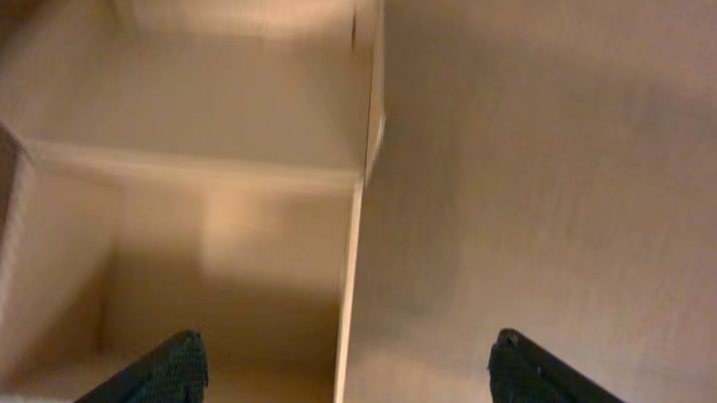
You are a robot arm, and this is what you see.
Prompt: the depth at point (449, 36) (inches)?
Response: I'd say 14.1 inches.

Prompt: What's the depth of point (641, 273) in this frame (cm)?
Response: Roughly 33.4 centimetres.

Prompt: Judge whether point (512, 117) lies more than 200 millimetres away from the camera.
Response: yes

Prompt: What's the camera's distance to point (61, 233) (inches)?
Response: I'd say 10.5 inches.

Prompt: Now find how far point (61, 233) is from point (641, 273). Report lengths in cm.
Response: About 43.2 centimetres, straight-line.

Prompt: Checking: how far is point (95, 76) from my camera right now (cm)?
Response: Looks like 26.8 centimetres.

